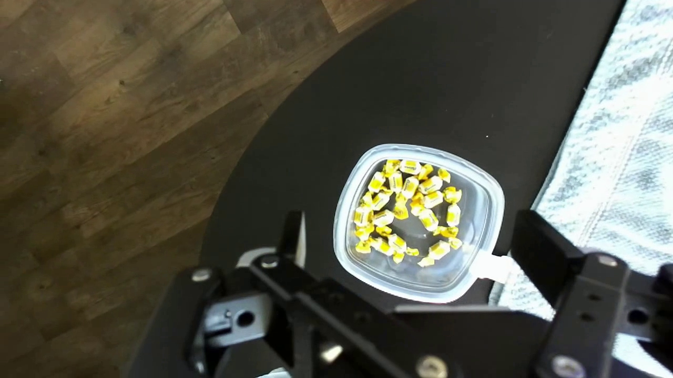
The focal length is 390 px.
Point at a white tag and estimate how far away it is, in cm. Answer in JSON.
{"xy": [493, 267], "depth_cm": 46.9}
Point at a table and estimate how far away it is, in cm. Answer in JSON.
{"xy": [273, 173], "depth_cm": 50.1}
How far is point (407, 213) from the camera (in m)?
0.464
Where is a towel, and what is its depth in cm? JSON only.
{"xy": [620, 173], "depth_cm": 41.7}
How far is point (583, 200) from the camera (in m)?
0.426
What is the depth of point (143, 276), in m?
1.574
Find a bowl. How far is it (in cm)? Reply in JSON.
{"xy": [343, 218], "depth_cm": 43.7}
